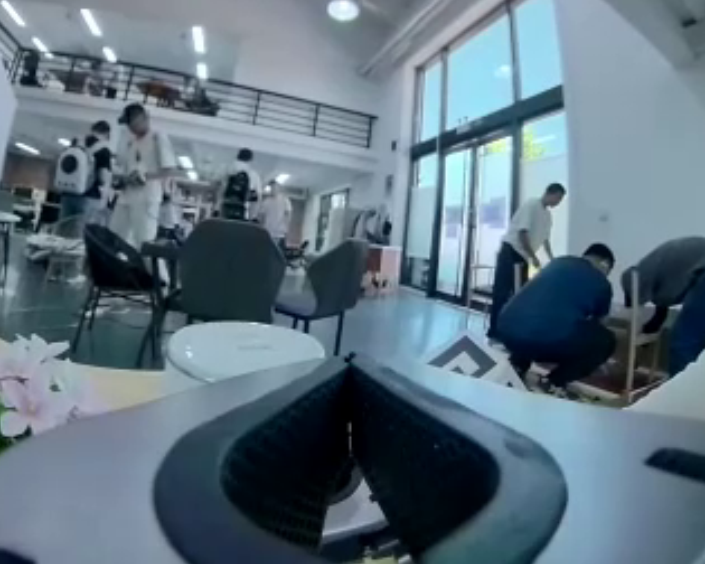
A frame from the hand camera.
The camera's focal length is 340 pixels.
**What depth would a depth sensor at the camera report for point 345,86, in centimeters?**
590 centimeters

**Who's closer to the camera, point 215,12 or point 245,236?**
point 245,236

**Which one is more in the foreground, point 25,148 or point 359,249?**
point 359,249

**which of point 482,117 and point 325,155 does the camera see from farther away**
point 325,155

**Estimate how far point 359,249 lies from point 25,148 in the physical scene. (in centimeters)**
706 centimeters

**What is the distance between point 325,155 and point 215,12, measured point to point, in centimeters?**
353 centimeters

